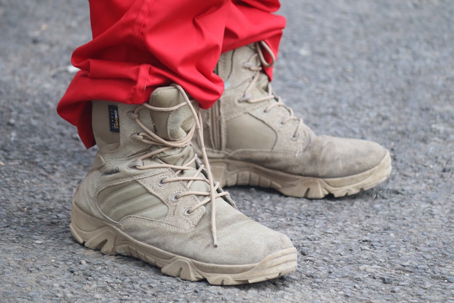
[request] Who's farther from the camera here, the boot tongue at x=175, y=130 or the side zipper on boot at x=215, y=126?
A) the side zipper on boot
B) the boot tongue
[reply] A
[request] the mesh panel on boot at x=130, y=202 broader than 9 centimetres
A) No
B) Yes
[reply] A
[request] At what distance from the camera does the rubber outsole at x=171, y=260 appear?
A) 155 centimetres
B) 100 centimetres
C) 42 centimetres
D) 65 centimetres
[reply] B
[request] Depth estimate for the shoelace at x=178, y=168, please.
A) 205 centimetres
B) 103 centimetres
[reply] B
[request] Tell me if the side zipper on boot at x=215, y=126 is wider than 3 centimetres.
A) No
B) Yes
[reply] A
